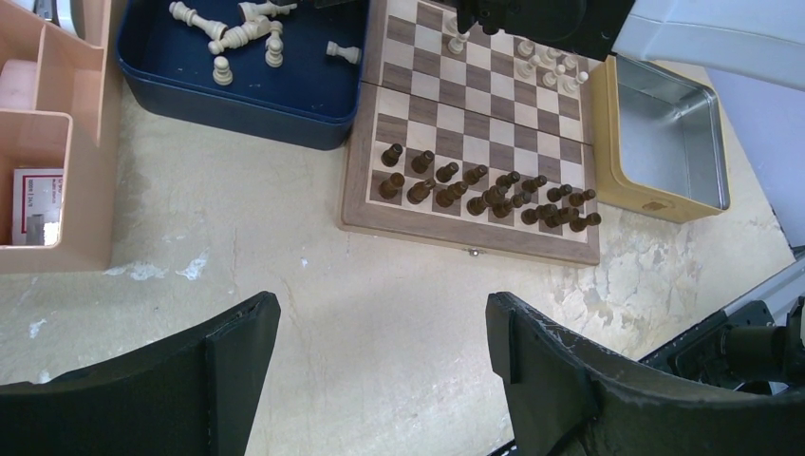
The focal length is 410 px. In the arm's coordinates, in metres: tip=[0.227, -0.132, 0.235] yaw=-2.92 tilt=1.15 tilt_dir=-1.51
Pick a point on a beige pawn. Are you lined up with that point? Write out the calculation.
Beige pawn: pixel (214, 26)
Going straight down, the gripper lands at: (310, 333)
Offset right in the picture ≈ -0.108 m
Offset up in the picture ≈ 0.265 m
Picture right, in the arm's axes = (cos(yaw), sin(yaw)) = (cos(-2.92), sin(-2.92)) = (-0.976, -0.220)
Picture up, in the arm's axes = (-sin(yaw), cos(yaw)) = (0.220, -0.976)
Move = offset right * picture right + offset up * picture up = -0.108 * (-0.976, -0.220) + 0.265 * (0.220, -0.976) = (0.164, -0.235) m
New position = tip + move = (0.227, -0.132) + (0.164, -0.235) = (0.391, -0.367) m
Distance to move = sqrt(0.164^2 + (-0.235)^2) = 0.287 m
Lined up (within 0.02 m)? 0.287 >= 0.02, so no
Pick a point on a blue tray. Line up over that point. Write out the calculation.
Blue tray: pixel (267, 114)
Going straight down, the gripper lands at: (310, 333)
Offset right in the picture ≈ -0.054 m
Offset up in the picture ≈ 0.171 m
Picture right, in the arm's axes = (cos(yaw), sin(yaw)) = (cos(-2.92), sin(-2.92)) = (-0.976, -0.220)
Picture up, in the arm's axes = (-sin(yaw), cos(yaw)) = (0.220, -0.976)
Move = offset right * picture right + offset up * picture up = -0.054 * (-0.976, -0.220) + 0.171 * (0.220, -0.976) = (0.090, -0.155) m
New position = tip + move = (0.227, -0.132) + (0.090, -0.155) = (0.317, -0.287) m
Distance to move = sqrt(0.090^2 + (-0.155)^2) = 0.179 m
Lined up before the move (within 0.02 m)? 0.179 >= 0.02, so no
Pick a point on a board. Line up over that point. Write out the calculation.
Board: pixel (518, 128)
Going straight down, the gripper lands at: (310, 333)
Offset right in the picture ≈ 0.207 m
Offset up in the picture ≈ 0.222 m
Picture right, in the arm's axes = (cos(yaw), sin(yaw)) = (cos(-2.92), sin(-2.92)) = (-0.976, -0.220)
Picture up, in the arm's axes = (-sin(yaw), cos(yaw)) = (0.220, -0.976)
Move = offset right * picture right + offset up * picture up = 0.207 * (-0.976, -0.220) + 0.222 * (0.220, -0.976) = (-0.153, -0.262) m
New position = tip + move = (0.227, -0.132) + (-0.153, -0.262) = (0.074, -0.394) m
Distance to move = sqrt((-0.153)^2 + (-0.262)^2) = 0.303 m
Lined up before the move (within 0.02 m)? 0.303 >= 0.02, so no
